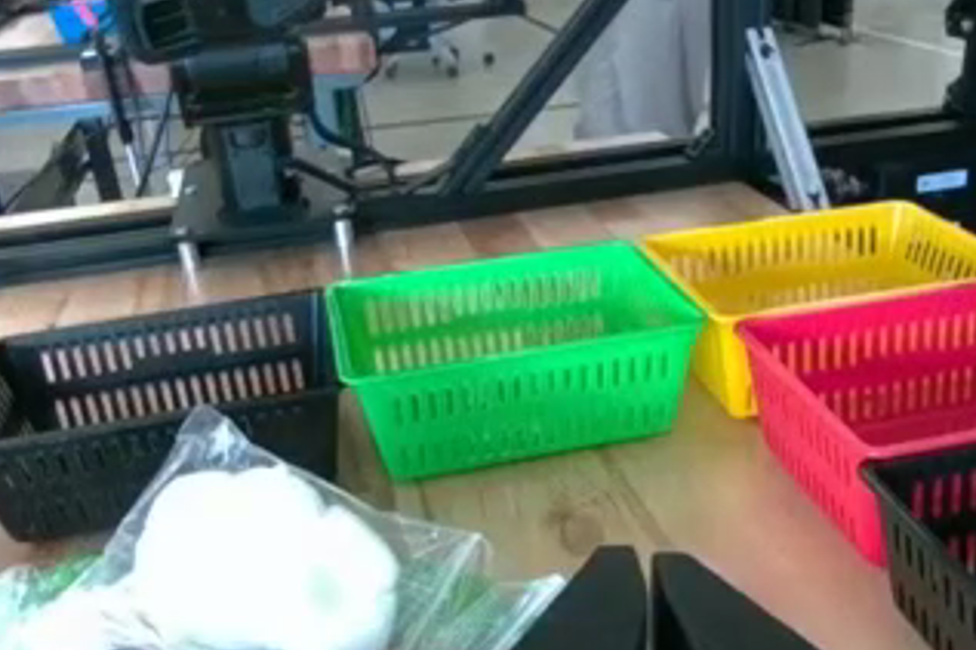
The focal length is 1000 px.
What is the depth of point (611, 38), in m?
1.09
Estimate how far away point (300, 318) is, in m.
0.48
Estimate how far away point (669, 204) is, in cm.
74.7
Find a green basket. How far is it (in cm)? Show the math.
Position in the image: (463, 383)
Edge pixels: (349, 385), (696, 332)
Apparent size = sqrt((696 - 349)^2 + (385 - 332)^2) = 351 px
True size: about 14.4 cm
Depth = focal length * true size / apparent size = 1000 * 14.4 / 351 = 41.0 cm
